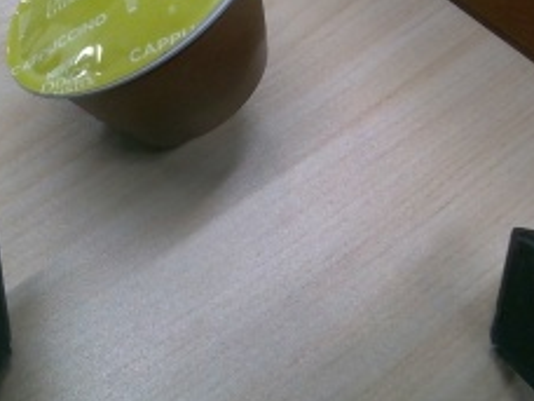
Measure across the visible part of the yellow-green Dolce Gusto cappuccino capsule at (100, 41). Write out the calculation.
Physical size ≈ 5.1 cm
Opposite edges: (8, 41), (263, 41)
Size in pixels = 263 - 8 = 255 px
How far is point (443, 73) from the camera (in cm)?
13.2
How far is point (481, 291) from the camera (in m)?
0.10
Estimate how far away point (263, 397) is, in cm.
9.6
